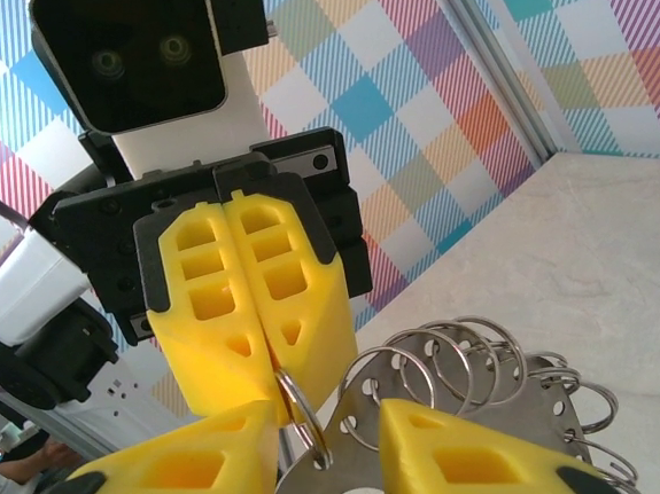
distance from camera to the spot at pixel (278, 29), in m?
0.742
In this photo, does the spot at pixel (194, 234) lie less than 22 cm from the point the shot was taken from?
yep
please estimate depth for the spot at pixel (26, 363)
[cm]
39.3
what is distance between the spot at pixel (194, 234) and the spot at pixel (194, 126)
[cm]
4.4
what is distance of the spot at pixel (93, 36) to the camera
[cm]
11.1
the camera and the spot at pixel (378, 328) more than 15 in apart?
yep
